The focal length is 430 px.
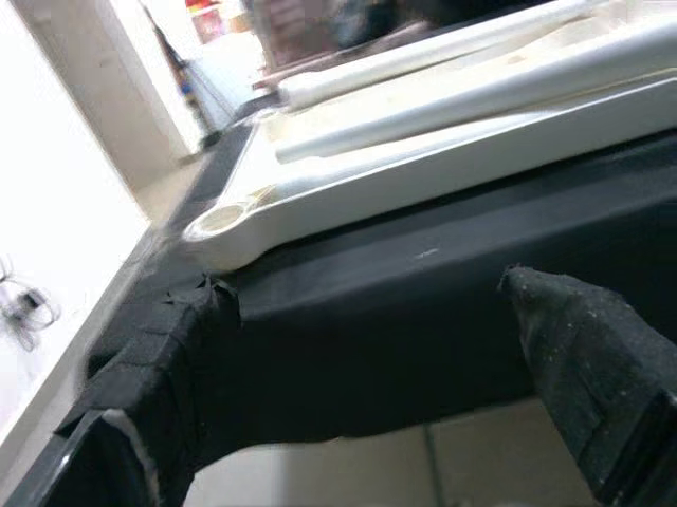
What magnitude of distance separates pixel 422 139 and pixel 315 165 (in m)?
0.08

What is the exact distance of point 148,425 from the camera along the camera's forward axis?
0.214ft

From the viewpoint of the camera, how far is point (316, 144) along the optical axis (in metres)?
0.34

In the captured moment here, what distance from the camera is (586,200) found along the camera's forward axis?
0.848ft

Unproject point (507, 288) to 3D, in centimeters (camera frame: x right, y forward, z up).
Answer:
(4.0, 10.6, -0.9)

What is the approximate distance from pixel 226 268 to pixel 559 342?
0.26 metres

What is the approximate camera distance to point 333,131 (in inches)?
13.12

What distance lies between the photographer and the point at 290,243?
32.9 centimetres

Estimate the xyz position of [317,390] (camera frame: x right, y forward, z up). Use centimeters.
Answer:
(-1.7, 27.4, -8.8)

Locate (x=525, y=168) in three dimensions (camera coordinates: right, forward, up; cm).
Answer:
(12.4, 29.6, 5.8)

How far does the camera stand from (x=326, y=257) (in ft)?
0.98

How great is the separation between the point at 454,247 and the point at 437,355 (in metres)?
0.07

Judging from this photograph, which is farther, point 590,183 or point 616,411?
point 590,183

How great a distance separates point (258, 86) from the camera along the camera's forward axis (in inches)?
48.47

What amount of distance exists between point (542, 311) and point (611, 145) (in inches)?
10.10

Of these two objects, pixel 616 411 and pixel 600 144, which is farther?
pixel 600 144

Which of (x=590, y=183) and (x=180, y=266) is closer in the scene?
(x=590, y=183)

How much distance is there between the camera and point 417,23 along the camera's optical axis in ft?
3.39

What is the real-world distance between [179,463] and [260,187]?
0.926 ft

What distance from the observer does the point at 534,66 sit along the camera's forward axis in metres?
0.29

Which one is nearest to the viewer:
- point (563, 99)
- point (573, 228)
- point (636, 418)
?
point (636, 418)

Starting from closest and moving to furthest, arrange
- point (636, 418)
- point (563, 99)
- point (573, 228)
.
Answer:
point (636, 418) → point (573, 228) → point (563, 99)

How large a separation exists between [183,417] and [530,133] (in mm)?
278
